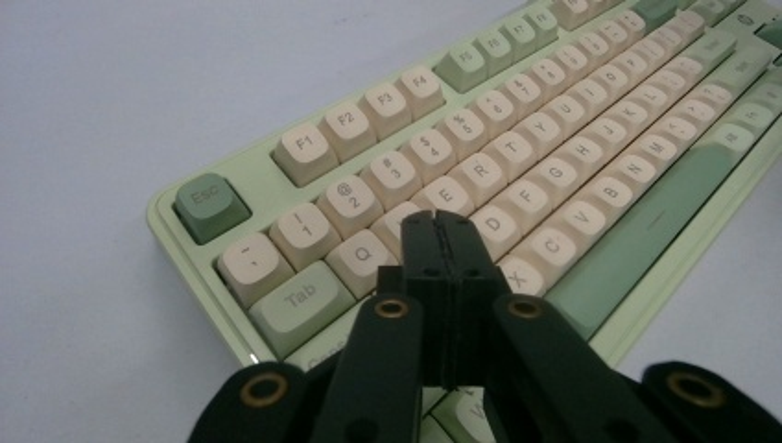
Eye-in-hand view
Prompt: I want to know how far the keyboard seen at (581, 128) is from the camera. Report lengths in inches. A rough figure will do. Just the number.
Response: 7

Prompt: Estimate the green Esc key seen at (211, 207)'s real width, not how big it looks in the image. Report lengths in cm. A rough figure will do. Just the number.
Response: 2

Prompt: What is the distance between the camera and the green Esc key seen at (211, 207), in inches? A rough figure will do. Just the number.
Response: 5

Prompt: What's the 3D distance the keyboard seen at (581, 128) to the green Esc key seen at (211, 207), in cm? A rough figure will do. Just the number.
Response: 16

